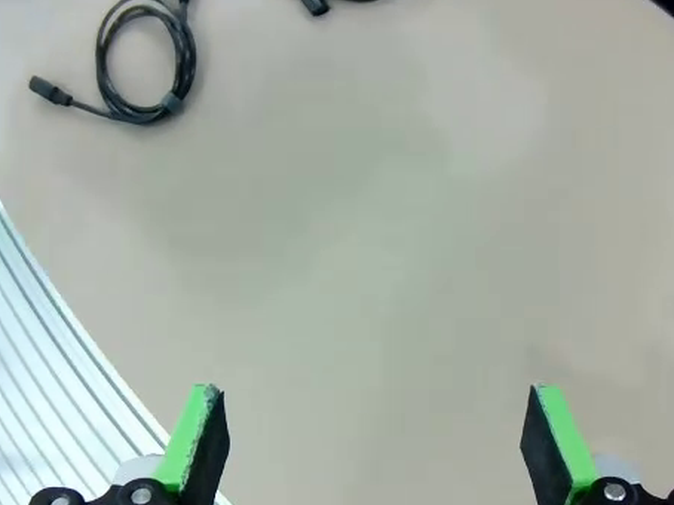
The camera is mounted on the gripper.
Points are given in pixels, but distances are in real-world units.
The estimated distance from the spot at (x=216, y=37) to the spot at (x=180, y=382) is 12.6 in.
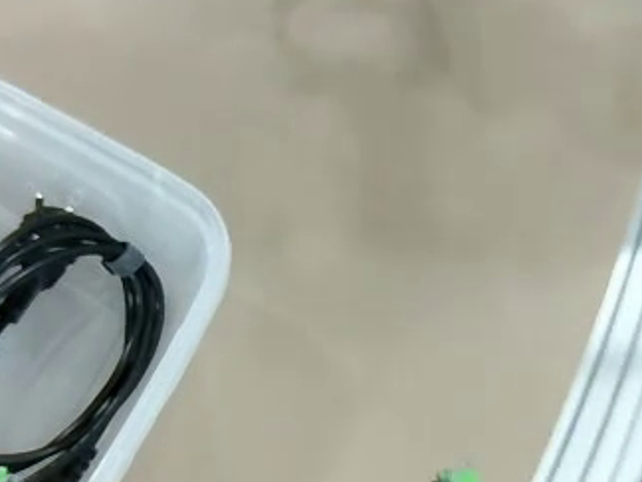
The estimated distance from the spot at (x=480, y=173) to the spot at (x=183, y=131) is 8.2 in.
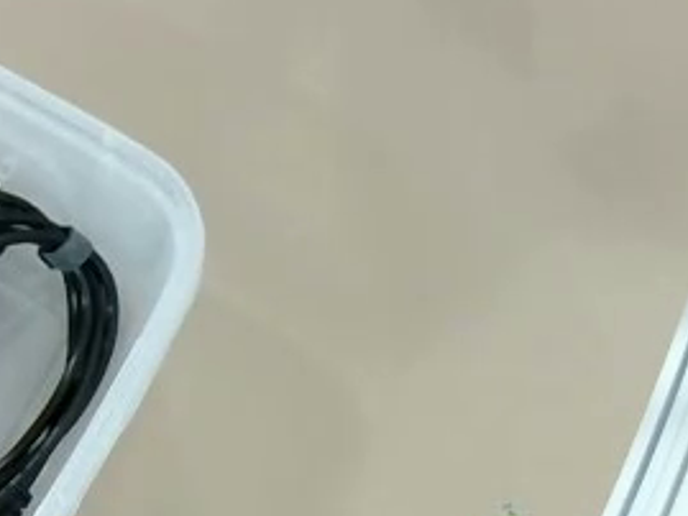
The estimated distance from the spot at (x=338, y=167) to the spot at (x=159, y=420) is 6.2 in.
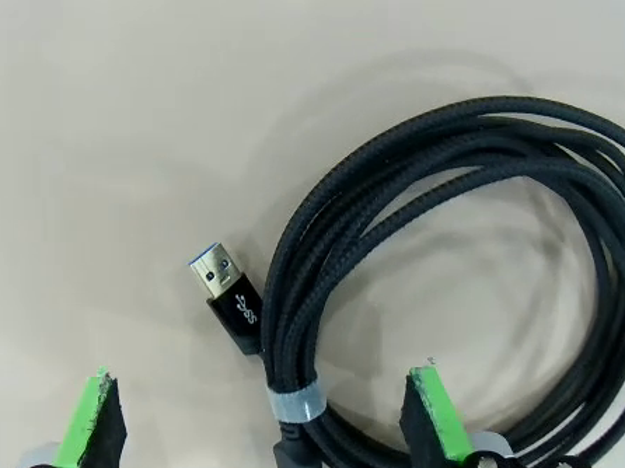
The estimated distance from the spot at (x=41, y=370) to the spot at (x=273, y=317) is 3.6 in.
